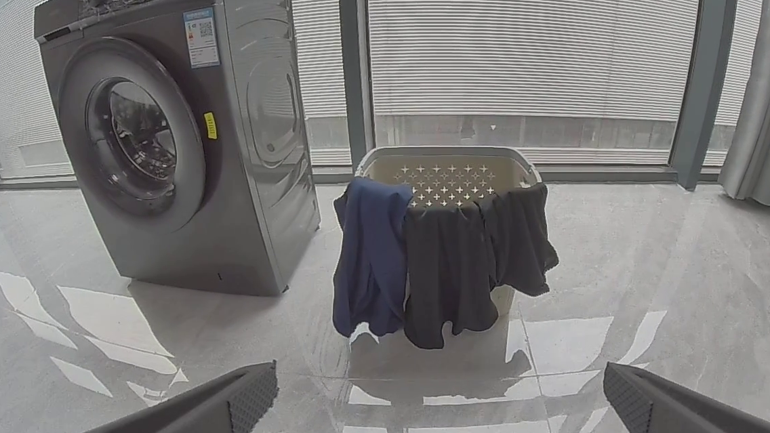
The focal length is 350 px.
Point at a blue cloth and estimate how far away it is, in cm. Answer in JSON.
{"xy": [369, 210], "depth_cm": 63.3}
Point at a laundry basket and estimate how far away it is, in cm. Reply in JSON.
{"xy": [451, 177], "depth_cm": 90.5}
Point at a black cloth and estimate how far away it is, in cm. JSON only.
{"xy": [518, 213], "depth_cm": 65.0}
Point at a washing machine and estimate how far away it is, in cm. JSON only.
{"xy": [170, 66], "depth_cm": 58.5}
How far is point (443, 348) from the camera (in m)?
0.74
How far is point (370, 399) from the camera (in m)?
0.63
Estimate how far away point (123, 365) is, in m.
0.62
